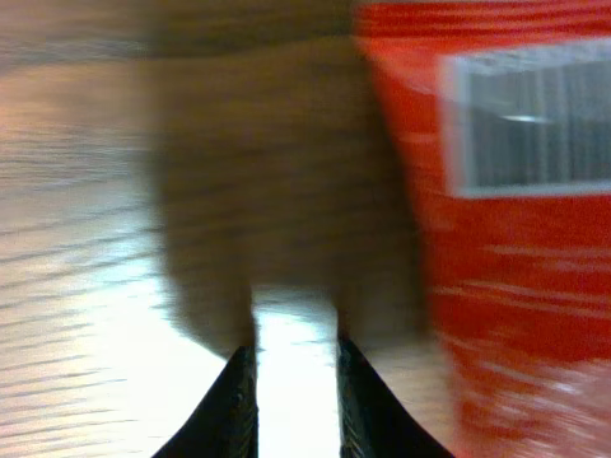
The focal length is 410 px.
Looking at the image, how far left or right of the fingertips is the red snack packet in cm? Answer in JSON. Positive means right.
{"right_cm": 5}
